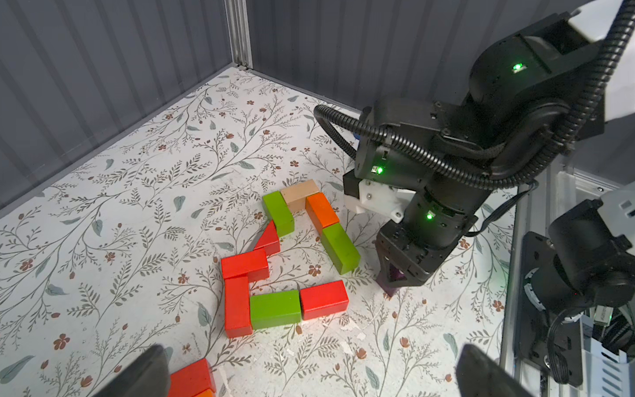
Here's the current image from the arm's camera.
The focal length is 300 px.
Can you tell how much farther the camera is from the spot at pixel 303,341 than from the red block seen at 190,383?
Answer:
Roughly 2.5 in.
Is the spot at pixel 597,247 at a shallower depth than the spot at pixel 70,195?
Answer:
Yes.
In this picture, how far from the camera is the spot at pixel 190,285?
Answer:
Roughly 15.7 in.
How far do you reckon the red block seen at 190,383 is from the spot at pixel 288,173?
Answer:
Roughly 13.1 in.
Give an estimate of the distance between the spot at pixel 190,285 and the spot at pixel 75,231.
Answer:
Roughly 8.0 in.
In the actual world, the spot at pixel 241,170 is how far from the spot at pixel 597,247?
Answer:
Roughly 19.4 in.
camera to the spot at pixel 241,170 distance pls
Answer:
Roughly 21.1 in.
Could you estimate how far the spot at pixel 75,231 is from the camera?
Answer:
Roughly 17.1 in.
